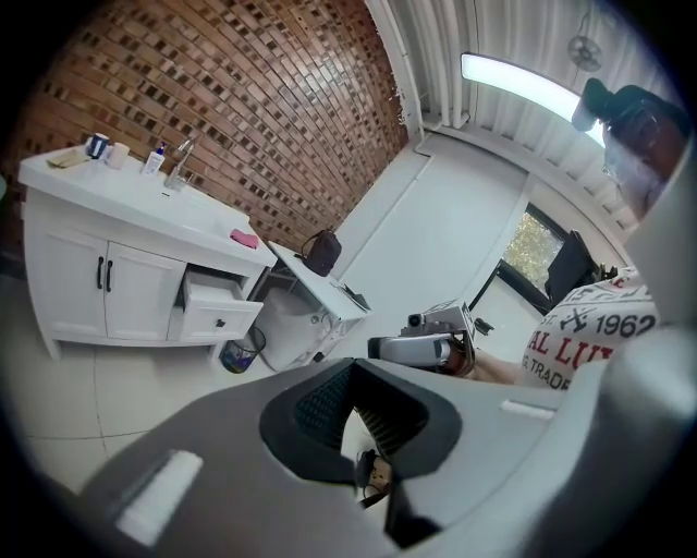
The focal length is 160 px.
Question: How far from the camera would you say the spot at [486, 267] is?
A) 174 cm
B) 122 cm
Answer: B

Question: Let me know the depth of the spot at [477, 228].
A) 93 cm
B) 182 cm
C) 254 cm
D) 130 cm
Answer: D

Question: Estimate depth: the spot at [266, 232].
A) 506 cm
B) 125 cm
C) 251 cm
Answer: B

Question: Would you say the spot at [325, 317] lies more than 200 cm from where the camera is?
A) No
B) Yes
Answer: A

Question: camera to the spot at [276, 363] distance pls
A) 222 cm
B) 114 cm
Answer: B

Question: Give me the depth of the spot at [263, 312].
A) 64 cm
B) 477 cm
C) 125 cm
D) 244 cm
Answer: C

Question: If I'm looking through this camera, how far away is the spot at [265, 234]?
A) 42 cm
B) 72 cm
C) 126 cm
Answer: C

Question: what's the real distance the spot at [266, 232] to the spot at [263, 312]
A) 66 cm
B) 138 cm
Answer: A

